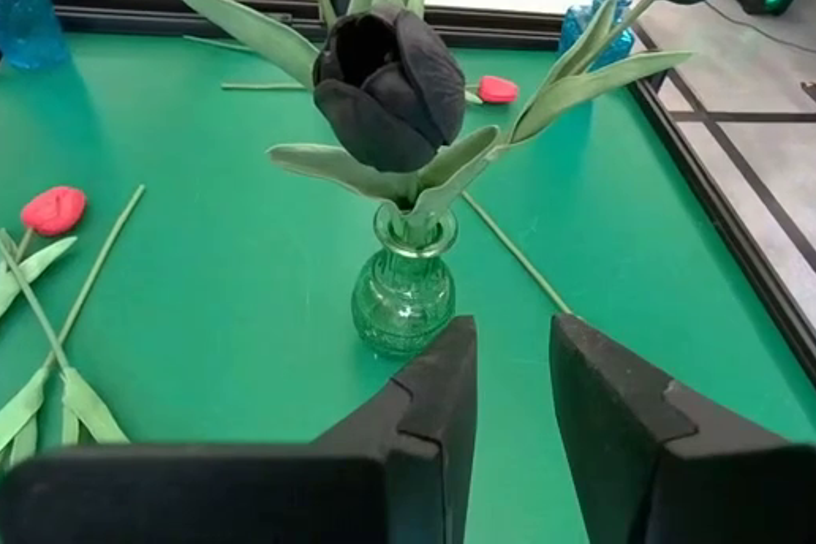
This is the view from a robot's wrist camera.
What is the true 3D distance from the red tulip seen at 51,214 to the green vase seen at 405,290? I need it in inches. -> Roughly 12 inches.
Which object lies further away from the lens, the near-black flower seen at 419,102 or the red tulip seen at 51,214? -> The red tulip lies farther out.
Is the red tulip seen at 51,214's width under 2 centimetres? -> No
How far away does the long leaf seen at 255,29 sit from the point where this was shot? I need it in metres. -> Depth: 0.20 metres.
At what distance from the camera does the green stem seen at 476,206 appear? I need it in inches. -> Estimated at 20 inches.
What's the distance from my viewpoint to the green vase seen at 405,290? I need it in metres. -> I'd estimate 0.33 metres.
